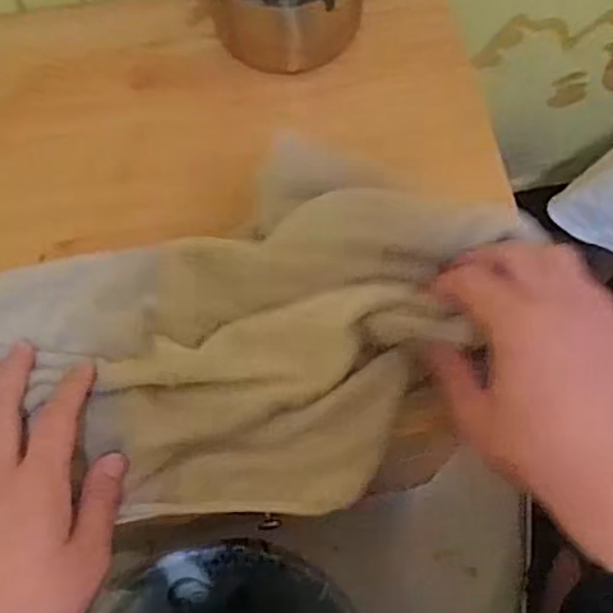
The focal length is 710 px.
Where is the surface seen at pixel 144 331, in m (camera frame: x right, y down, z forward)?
(-0.090, 0.018, 0.406)

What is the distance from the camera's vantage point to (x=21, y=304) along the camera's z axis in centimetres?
41.9

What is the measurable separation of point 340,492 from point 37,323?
198mm

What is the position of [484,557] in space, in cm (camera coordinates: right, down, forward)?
(21.5, 30.3, 80.1)

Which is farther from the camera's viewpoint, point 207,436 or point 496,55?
point 496,55

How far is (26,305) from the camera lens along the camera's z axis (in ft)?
1.37

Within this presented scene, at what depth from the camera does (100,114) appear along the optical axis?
49.7 cm

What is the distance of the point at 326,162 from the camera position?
42.9 cm

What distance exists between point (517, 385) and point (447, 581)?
1.905 feet

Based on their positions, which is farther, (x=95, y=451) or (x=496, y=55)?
(x=496, y=55)

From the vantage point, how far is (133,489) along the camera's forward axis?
37.9 centimetres

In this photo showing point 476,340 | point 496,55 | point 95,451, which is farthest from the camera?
point 496,55

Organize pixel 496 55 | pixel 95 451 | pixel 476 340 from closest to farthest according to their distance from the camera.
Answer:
pixel 476 340 < pixel 95 451 < pixel 496 55

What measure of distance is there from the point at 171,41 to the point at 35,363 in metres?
0.24

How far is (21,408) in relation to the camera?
15.07 inches

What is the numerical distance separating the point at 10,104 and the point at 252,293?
0.724ft

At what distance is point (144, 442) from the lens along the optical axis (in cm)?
36.8

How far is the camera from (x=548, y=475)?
310 mm

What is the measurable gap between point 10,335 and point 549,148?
61.1 cm

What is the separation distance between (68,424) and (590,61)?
58.1 cm

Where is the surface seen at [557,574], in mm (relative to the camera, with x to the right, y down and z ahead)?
(260, 277, 684)

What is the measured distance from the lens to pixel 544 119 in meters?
0.77

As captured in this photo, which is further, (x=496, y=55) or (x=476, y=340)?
(x=496, y=55)
